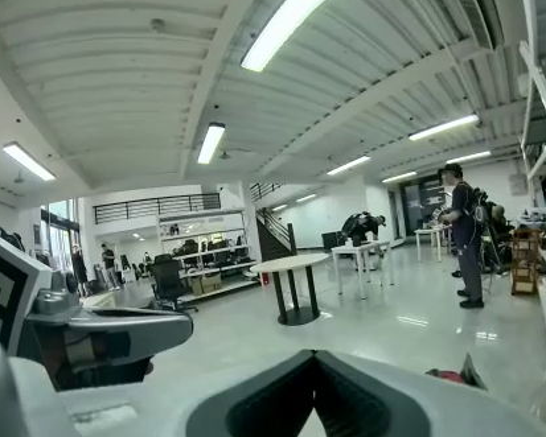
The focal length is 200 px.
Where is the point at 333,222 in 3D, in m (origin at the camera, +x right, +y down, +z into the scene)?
(1.621, 0.083, 5.221)

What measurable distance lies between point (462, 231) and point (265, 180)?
4487 millimetres

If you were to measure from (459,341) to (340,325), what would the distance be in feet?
3.94

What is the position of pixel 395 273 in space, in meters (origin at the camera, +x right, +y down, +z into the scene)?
(2.360, 1.035, 3.284)

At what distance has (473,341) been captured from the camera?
35.12 inches

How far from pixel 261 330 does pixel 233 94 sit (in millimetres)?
2902

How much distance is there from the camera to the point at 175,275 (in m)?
3.47

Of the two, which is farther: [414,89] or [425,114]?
[425,114]

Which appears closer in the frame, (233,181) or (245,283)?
(245,283)

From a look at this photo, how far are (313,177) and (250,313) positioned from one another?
12.967ft

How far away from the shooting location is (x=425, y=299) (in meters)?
1.93

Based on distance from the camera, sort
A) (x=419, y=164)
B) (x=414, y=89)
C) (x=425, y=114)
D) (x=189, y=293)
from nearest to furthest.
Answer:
(x=414, y=89), (x=425, y=114), (x=189, y=293), (x=419, y=164)

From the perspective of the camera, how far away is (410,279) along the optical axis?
278.7 cm

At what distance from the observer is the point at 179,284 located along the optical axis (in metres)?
3.44

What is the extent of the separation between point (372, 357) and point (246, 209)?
4.18 meters

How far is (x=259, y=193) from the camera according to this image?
5.93 meters

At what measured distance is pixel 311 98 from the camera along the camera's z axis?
8.612ft

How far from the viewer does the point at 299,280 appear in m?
4.18

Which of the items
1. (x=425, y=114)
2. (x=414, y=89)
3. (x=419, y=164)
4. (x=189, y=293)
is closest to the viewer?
(x=414, y=89)

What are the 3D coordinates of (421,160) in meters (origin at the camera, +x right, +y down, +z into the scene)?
(3.961, -1.777, 4.578)

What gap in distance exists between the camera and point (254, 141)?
3.74 metres

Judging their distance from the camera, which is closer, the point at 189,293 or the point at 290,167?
the point at 189,293

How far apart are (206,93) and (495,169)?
20.935ft
